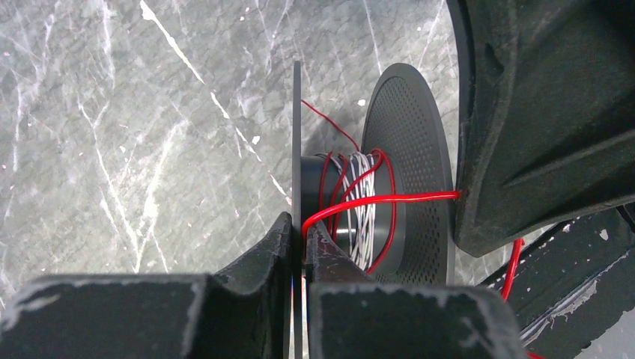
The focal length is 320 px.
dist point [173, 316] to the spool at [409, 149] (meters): 0.158
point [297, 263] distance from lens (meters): 0.116
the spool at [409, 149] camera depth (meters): 0.173
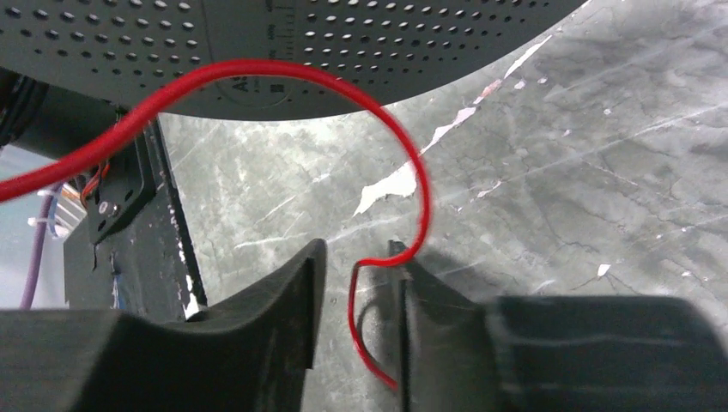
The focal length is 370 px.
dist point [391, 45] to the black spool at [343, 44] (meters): 0.012
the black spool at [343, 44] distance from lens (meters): 0.088
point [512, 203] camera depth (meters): 0.143
